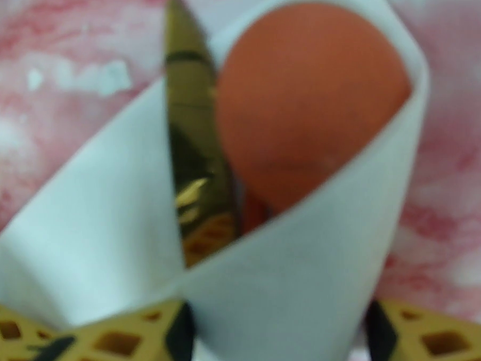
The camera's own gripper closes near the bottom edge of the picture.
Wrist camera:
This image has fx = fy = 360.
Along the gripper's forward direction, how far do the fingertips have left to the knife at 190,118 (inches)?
approx. 0.6 in
